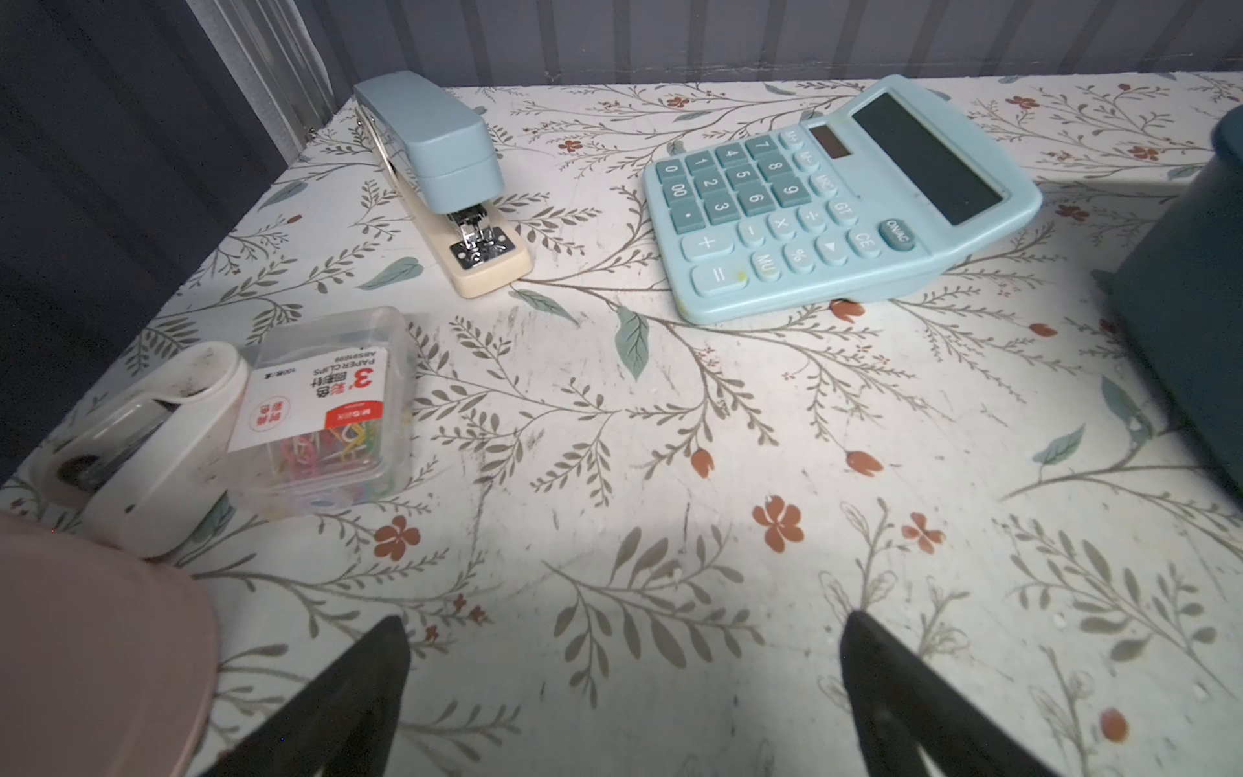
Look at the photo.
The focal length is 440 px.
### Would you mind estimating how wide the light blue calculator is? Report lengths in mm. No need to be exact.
About 147 millimetres

